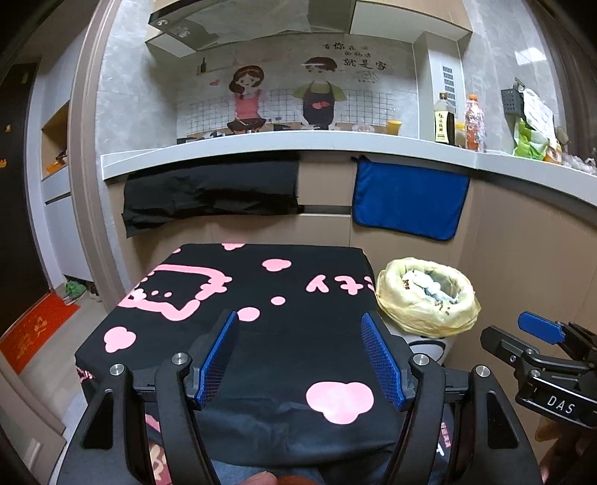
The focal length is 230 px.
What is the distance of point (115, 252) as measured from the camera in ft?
2.46

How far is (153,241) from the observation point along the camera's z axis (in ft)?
2.48

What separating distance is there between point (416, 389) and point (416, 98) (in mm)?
1355

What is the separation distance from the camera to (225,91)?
1.00 metres

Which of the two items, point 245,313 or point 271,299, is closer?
point 245,313

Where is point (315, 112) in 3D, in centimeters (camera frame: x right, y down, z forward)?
(8.4, -71.5, 102.2)

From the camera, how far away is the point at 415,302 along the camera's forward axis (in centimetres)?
40.8

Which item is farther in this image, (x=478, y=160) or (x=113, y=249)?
(x=113, y=249)

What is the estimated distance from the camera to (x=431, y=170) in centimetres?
56.5

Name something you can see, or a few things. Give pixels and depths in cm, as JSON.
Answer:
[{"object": "table", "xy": [299, 276], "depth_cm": 53.7}]

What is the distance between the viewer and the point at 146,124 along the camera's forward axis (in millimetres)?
832

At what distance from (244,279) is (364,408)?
38.9cm

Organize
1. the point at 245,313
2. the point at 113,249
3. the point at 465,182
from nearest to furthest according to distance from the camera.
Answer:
the point at 245,313 < the point at 465,182 < the point at 113,249

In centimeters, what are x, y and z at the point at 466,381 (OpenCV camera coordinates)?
(6.7, 5.2, 6.3)

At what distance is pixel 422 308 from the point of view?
0.39 meters

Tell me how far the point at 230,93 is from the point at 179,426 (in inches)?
54.15

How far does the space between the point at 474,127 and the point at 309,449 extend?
1.09m

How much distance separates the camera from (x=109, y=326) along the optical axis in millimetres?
352
